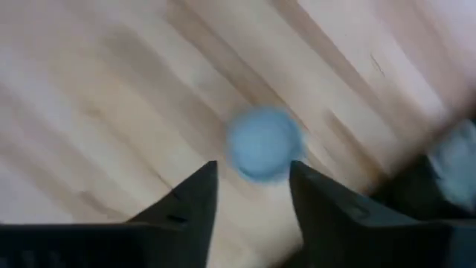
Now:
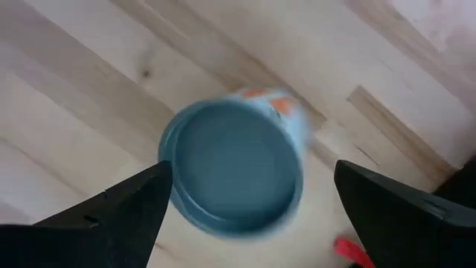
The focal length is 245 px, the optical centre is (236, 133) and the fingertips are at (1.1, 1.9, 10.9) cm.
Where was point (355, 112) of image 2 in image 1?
[326, 127]
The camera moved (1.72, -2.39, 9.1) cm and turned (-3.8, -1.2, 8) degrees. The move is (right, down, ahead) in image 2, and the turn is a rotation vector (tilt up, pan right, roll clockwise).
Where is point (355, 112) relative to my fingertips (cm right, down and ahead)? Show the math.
Same point in image 1: (326, 127)
Lens distortion: small
Without the rotation = (326, 127) rotated by (3.8, 1.2, -8) degrees = (329, 98)
Disparity in x = 329 − 355 = -26 px
Pixels from centre = 329 − 236 = 93 px
Depth = (focal length × move right − pixels from centre × move ahead) ÷ disparity = (245 × 1.72 − 93 × 9.1) ÷ (-26) = (421.4 − 846.3) ÷ (-26) = -424.9 ÷ (-26) = 16.3 cm
Right of the camera = (x − centre x) × depth ÷ focal length = (355 − 236) × 16.3 ÷ 245 = 7.9 cm
Down from the camera = (y − centre y) × depth ÷ focal length = (112 − 133) × 16.3 ÷ 245 = -1.4 cm
Offset = (right, down, depth) − fingertips = (7.9, -1.4, 16.3) − (1.1, 1.9, 10.9) = (6.8, -3.3, 5.4) cm
Would the fingertips close on that exact spot? no
